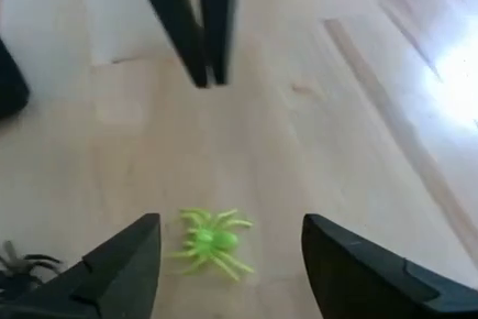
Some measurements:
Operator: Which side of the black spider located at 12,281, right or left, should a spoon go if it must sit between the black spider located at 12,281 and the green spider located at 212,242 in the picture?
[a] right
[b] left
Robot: [a]
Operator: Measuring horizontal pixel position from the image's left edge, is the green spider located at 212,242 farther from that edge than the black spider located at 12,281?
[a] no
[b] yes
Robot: [b]
